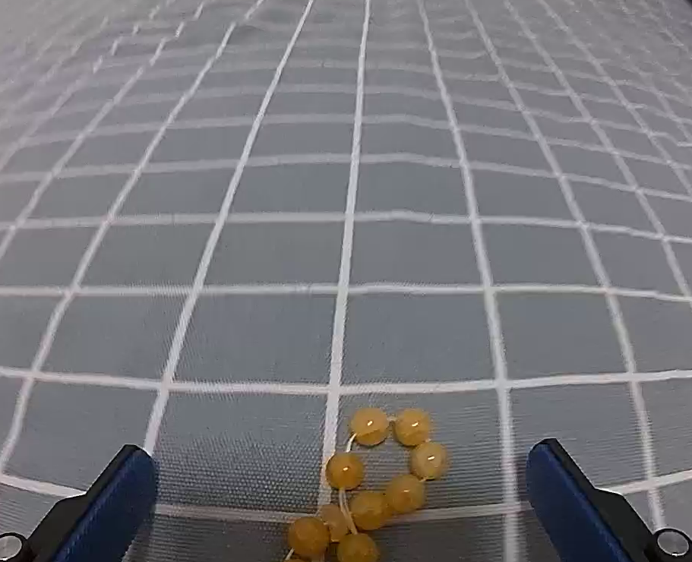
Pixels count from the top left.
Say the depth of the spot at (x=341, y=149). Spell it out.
twenty-one centimetres

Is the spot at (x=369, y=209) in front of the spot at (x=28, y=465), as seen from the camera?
no

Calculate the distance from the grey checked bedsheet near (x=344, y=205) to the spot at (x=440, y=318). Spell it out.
six centimetres

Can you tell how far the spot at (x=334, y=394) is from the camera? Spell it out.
thirteen centimetres

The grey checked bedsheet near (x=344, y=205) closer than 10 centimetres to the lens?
no

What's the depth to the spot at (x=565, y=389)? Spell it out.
thirteen centimetres

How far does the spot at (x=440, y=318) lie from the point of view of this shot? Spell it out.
fifteen centimetres

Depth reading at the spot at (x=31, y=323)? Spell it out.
fourteen centimetres

